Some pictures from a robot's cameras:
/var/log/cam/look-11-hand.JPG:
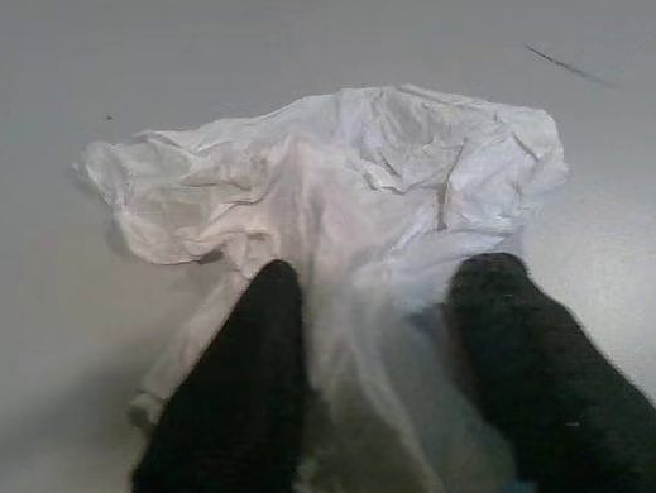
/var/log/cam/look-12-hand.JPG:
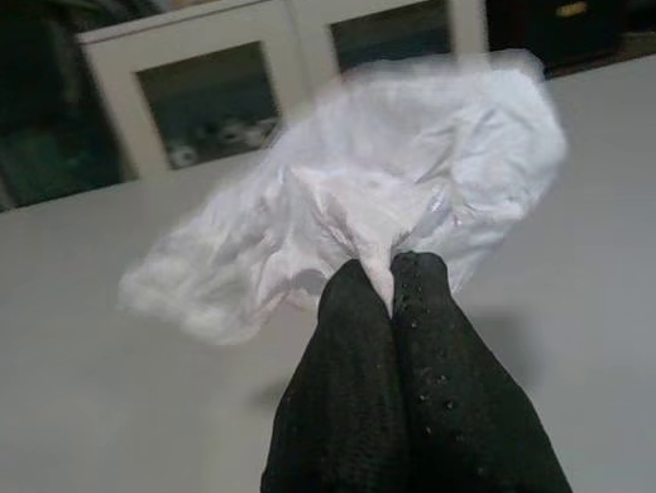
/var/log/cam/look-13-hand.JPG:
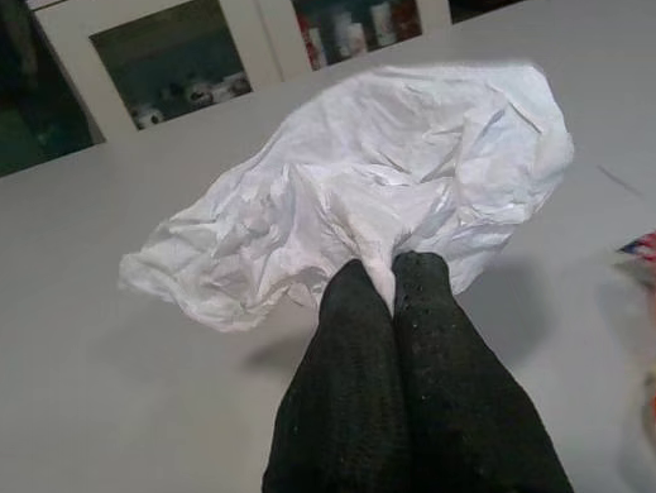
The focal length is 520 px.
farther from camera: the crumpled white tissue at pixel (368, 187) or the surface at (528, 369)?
the surface at (528, 369)
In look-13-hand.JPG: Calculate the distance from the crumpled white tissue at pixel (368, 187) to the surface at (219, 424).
13 cm
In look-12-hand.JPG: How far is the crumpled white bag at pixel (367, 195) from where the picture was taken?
12 cm
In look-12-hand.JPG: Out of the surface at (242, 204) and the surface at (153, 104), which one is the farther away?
the surface at (153, 104)
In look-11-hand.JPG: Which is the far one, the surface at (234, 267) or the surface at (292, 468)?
the surface at (234, 267)
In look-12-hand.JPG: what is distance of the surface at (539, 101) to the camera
12 cm
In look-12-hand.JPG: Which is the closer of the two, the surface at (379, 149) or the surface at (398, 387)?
the surface at (398, 387)
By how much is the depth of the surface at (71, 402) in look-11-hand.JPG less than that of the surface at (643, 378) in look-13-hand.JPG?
6 cm
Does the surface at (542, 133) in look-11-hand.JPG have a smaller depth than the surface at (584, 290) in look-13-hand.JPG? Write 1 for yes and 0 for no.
1
